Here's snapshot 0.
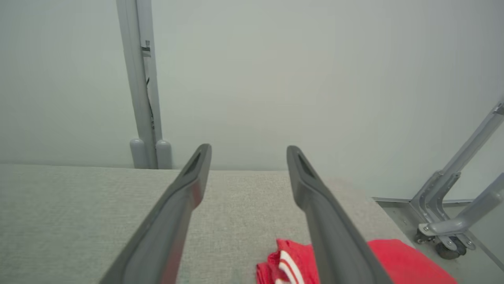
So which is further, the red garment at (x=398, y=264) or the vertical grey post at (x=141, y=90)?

The vertical grey post

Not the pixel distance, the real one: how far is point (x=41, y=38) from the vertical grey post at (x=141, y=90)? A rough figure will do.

Around 221 mm

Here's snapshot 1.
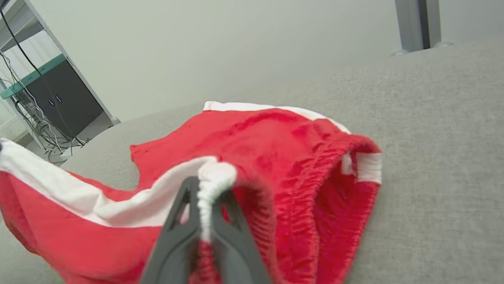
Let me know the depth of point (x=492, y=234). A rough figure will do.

Around 155 mm

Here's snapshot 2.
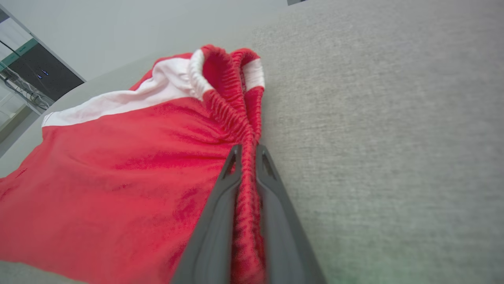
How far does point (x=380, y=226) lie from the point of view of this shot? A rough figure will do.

Around 73 mm

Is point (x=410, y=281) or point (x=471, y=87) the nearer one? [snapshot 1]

Point (x=410, y=281)

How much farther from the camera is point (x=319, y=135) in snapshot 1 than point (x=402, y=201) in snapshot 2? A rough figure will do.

114 mm

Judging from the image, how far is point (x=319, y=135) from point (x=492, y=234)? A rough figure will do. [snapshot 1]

Around 96 mm

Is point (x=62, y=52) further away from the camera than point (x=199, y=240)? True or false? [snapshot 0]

True

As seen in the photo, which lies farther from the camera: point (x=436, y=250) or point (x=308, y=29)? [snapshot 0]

Point (x=436, y=250)

